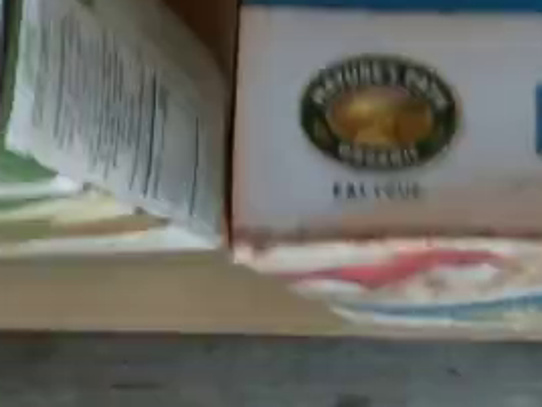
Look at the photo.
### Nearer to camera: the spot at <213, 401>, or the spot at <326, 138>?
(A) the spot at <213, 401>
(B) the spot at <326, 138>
(B)

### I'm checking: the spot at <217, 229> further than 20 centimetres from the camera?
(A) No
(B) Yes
(B)

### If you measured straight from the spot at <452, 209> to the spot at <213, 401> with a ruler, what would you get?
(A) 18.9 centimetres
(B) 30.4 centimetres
(B)

